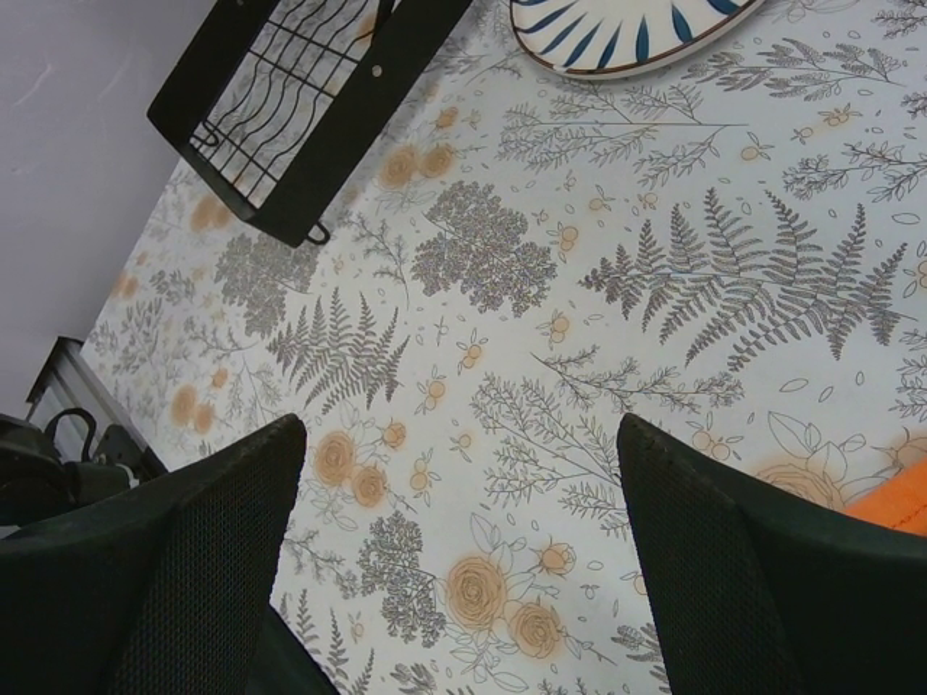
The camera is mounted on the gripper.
From the wrist camera view, how far is the floral square plate at column 594, row 39 from the fingertips? (in cm) Answer: 33.6
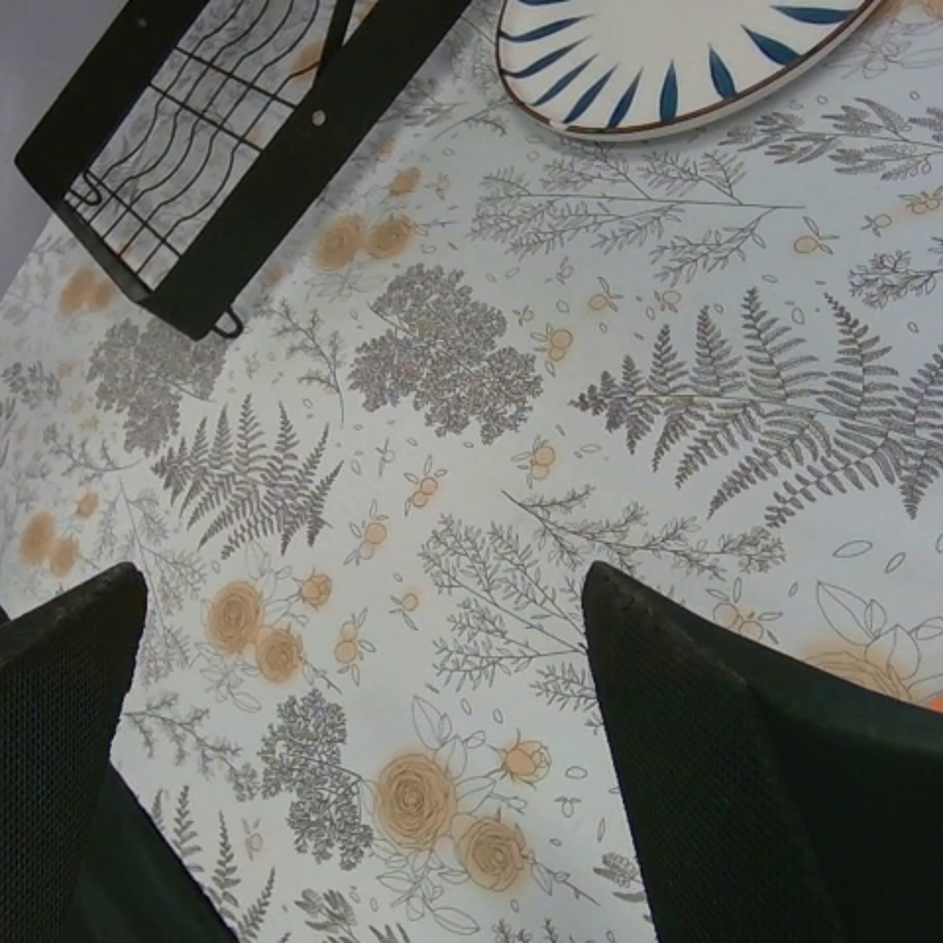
From the wrist camera view, how far is the plate at column 627, row 69 from the fingertips? (in cm) Answer: 35.9
